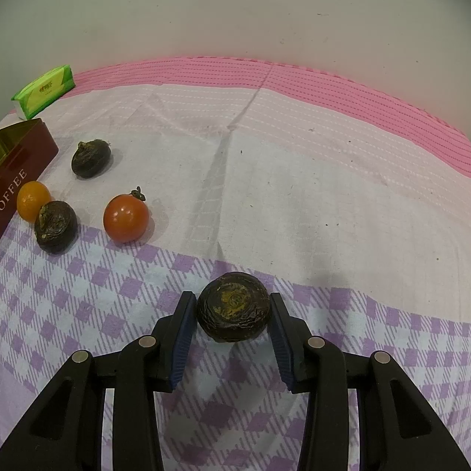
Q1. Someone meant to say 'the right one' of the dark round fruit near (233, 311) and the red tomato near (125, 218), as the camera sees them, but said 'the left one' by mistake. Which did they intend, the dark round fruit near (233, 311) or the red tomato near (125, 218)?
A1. the dark round fruit

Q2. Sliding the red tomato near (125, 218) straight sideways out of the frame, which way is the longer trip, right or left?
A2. right

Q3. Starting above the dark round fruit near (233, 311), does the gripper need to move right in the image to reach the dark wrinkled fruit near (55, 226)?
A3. no

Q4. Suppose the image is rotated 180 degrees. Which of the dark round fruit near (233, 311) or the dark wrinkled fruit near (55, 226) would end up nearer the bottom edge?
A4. the dark wrinkled fruit

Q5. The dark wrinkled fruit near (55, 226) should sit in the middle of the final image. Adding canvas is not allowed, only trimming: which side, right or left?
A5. right

